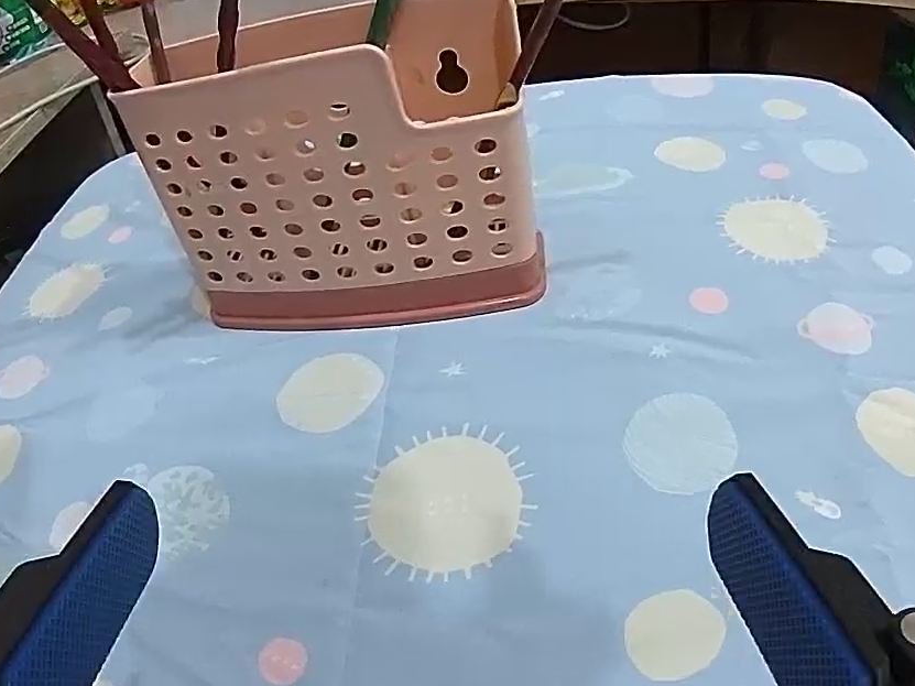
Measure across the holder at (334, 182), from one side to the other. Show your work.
Real size: about 16.1 cm
Edges: (307, 14), (356, 327)
Size in pixels = sqrt((356 - 307)^2 + (327 - 14)^2) = 317 px
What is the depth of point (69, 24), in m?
0.25
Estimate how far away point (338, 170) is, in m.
0.29
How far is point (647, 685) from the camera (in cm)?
19.4
